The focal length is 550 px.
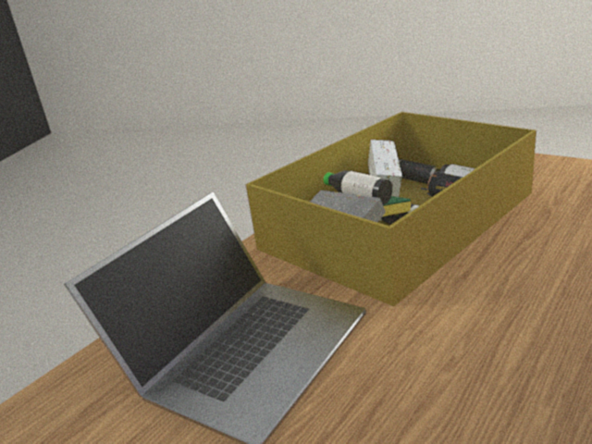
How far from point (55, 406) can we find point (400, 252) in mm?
649

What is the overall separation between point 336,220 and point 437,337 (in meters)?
0.289

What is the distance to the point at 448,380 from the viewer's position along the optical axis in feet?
2.848

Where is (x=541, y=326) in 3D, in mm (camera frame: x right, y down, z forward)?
(427, 183, 952)

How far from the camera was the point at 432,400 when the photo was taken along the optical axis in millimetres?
835

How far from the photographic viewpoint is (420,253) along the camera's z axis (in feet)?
3.539

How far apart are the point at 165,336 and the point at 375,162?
668 millimetres

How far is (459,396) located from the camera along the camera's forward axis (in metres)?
0.836

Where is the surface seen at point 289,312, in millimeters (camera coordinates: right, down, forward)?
(-13, 173, 1062)

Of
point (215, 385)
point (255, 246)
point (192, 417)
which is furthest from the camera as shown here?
point (255, 246)

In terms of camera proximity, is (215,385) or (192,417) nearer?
(192,417)

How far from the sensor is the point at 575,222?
1254 mm

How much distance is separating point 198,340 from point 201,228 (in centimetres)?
21.7

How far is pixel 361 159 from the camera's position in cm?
151.3

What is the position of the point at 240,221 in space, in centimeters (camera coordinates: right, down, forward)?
(-29.8, -0.2, 296.9)

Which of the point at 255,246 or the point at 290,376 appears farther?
the point at 255,246

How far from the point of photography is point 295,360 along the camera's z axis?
939 mm

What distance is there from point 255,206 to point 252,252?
0.122 m

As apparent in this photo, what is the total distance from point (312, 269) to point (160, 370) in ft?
1.292

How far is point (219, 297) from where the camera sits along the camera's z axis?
1073 mm

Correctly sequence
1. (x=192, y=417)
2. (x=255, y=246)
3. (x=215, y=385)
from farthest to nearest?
(x=255, y=246) → (x=215, y=385) → (x=192, y=417)

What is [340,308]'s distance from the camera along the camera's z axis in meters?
1.053
